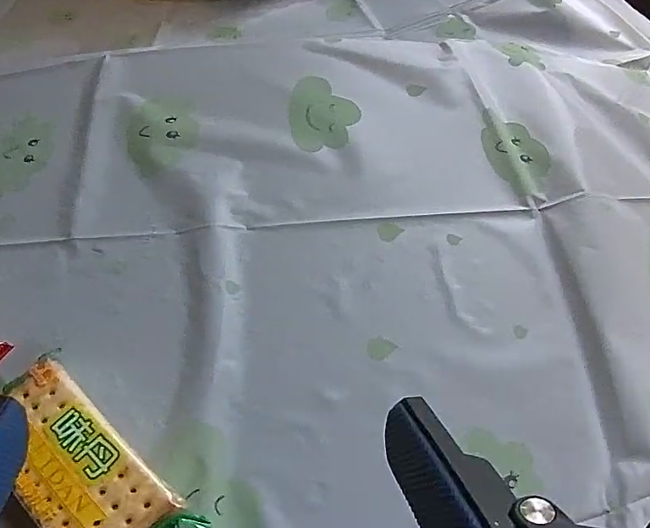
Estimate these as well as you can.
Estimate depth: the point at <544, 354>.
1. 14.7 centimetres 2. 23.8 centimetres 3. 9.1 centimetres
2
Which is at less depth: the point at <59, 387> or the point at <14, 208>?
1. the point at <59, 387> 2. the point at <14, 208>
1
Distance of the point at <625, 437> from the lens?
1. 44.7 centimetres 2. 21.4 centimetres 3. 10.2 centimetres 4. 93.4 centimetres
2
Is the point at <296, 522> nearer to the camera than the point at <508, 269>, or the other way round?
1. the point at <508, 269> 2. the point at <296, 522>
2
